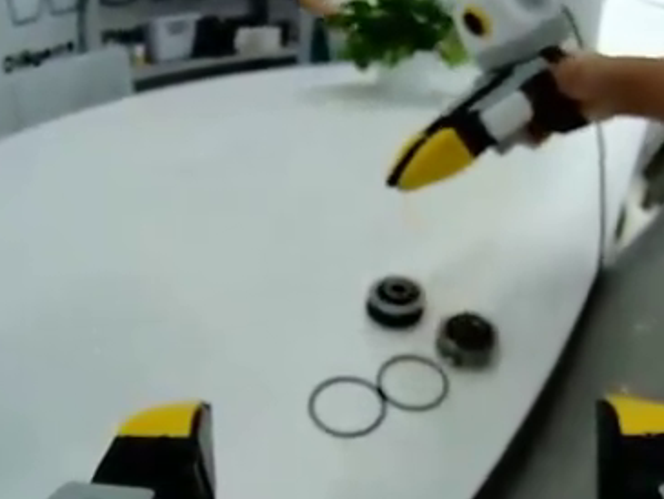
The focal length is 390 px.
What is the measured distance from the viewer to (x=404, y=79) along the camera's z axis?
2.907 feet

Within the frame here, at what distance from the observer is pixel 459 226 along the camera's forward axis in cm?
39.2

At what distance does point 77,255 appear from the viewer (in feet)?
1.116

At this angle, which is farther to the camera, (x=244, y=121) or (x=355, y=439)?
(x=244, y=121)

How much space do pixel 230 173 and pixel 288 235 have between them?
179 millimetres

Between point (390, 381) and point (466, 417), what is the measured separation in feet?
0.176

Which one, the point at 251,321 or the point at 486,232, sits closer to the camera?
the point at 251,321

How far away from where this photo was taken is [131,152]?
1.907 ft

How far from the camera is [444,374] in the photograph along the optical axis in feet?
0.778

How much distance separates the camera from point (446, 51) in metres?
0.806

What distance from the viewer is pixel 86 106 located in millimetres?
1021

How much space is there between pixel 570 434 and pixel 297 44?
301.3cm

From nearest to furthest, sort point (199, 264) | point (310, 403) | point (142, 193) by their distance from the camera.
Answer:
point (310, 403)
point (199, 264)
point (142, 193)

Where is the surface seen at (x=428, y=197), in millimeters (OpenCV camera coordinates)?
(114, -62, 448)

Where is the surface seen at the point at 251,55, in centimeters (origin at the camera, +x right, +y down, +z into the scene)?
(-56.8, -124.9, 228.6)

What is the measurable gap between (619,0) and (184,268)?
17.698 ft

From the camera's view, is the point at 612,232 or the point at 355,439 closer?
the point at 355,439

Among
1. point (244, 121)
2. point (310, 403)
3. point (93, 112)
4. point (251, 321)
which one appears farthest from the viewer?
point (93, 112)

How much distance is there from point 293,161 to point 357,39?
512 millimetres

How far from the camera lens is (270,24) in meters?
2.642

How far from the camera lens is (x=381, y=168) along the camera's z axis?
521 millimetres

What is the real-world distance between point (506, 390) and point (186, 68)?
2.346m

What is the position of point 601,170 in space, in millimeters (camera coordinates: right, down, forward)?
(458, -133, 537)
